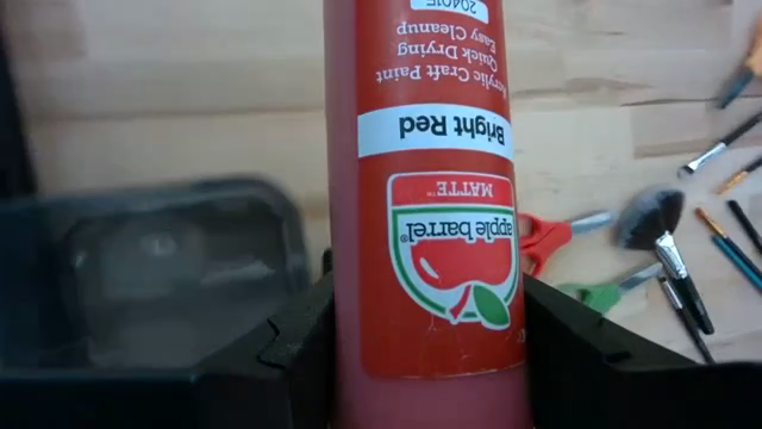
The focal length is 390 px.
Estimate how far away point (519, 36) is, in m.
0.273
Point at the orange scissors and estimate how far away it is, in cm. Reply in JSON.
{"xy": [551, 234], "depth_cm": 28.9}
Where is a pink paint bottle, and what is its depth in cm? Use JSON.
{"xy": [430, 291], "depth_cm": 6.9}
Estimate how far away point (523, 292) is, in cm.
8.5
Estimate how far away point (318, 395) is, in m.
0.074
